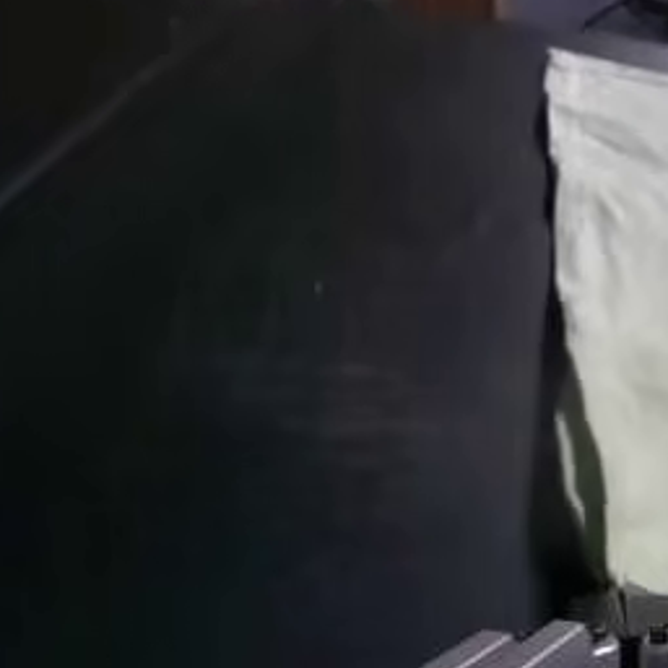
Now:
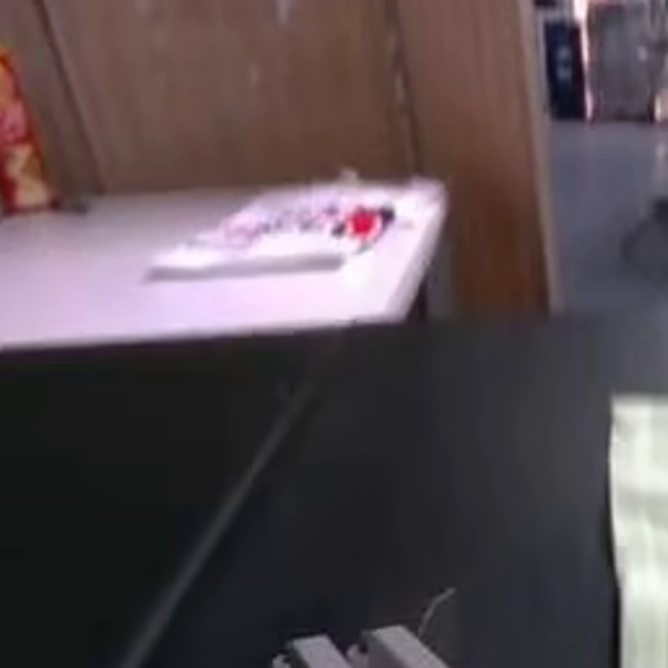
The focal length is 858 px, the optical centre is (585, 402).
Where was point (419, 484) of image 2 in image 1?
[319, 141]
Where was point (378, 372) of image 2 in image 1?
[292, 31]
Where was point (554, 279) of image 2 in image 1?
[503, 14]
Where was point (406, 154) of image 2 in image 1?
out of view
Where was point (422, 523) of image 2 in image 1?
[315, 176]
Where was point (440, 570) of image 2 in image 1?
[327, 221]
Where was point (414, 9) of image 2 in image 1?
out of view
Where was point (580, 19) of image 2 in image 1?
out of view
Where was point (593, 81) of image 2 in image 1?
out of view
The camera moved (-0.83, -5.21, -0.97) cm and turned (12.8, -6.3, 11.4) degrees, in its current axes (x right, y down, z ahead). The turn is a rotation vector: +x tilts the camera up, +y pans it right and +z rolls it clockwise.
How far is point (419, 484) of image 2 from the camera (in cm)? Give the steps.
Same point in image 1: (319, 141)
Lens distortion: small
With the camera's turn undone = (319, 141) rotated by (-12.8, 6.3, -11.4) degrees = (402, 388)
Shift in y = 388 - 484 = -96 px
Pixels from centre = 388 - 402 = -14 px
Depth = (focal length · move down - pixels from centre · move ahead) / shift = (858 · (-5.21) - (-14) · (-0.97)) / (-96) = (-4470.18 - 13.58) / (-96) = -4483.76 / (-96) = 46.7 cm
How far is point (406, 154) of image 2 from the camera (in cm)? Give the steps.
Same point in image 1: out of view, so can't triangulate
Depth ≈ 144.6 cm
